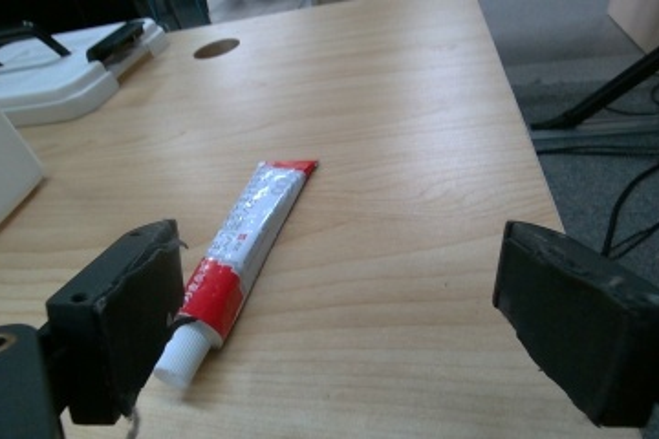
Side to side, the width of the tube is about 2 cm.
Between the tube and the lid, the object deeper in the scene is the lid.
